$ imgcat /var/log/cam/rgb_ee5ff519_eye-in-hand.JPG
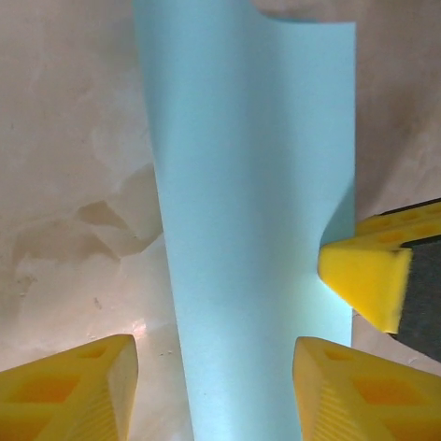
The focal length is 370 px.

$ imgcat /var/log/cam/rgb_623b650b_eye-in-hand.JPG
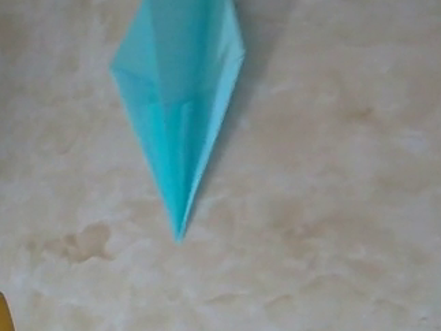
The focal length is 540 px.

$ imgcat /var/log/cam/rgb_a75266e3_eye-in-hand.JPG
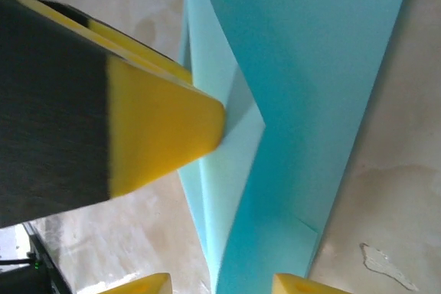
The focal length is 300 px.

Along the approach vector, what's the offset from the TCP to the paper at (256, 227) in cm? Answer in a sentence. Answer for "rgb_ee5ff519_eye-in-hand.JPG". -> Looking down the gripper's axis, the fingertips are behind the paper at (256, 227) by 5.8 cm.
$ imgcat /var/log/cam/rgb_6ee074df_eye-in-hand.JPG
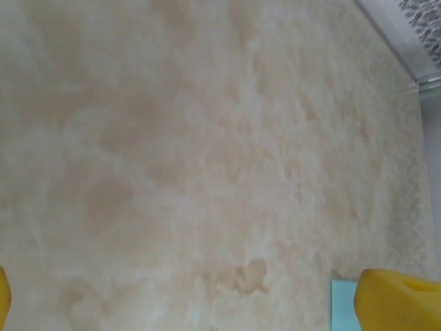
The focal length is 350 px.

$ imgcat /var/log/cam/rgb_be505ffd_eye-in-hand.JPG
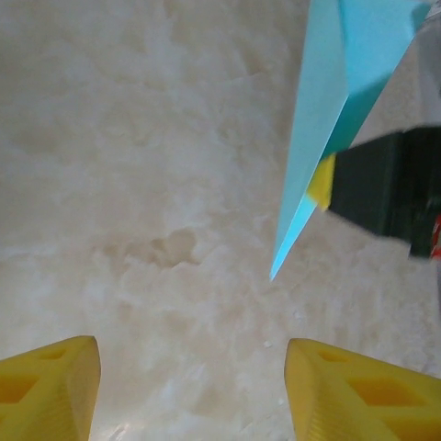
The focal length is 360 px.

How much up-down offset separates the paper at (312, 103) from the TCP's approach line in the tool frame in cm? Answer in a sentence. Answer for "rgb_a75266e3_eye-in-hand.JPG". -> In the wrist view, the vertical jog that puts the tool tip in line with the paper at (312, 103) is 5.1 cm up.
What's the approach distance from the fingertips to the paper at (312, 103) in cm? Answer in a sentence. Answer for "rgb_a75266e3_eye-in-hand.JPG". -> The axial distance from the jaws to the paper at (312, 103) is 2.8 cm.
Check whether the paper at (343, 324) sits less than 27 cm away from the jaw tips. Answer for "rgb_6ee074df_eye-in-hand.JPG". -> no
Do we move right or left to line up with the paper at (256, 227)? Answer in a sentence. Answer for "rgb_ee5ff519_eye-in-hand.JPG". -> With the gripper as reference, the paper at (256, 227) sits to the right.
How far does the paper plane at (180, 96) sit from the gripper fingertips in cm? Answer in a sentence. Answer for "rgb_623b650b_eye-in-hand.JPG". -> Measured from the fingertips, the paper plane at (180, 96) is 29.0 cm away.
